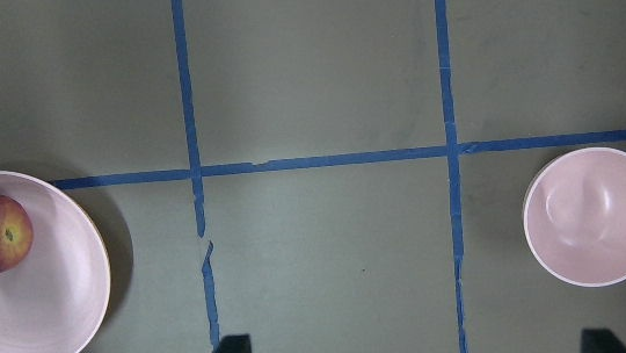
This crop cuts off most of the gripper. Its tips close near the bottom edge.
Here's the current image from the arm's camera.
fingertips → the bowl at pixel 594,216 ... 39.5 cm
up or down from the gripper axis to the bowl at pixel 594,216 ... down
